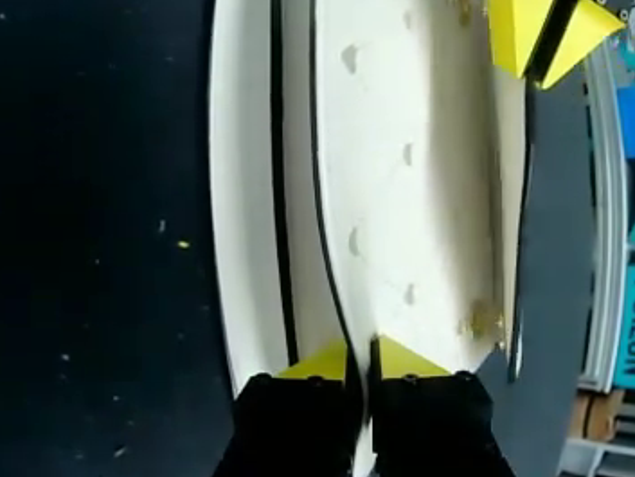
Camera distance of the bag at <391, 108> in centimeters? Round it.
11

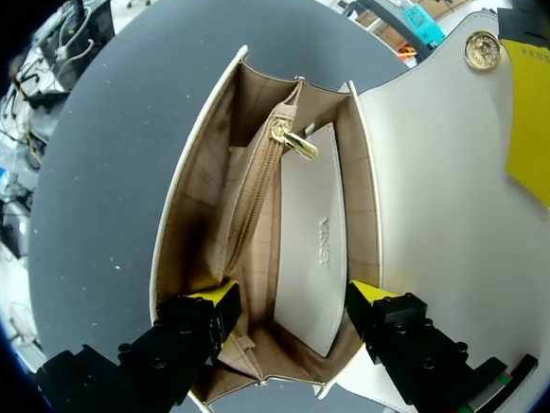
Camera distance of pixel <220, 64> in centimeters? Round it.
20

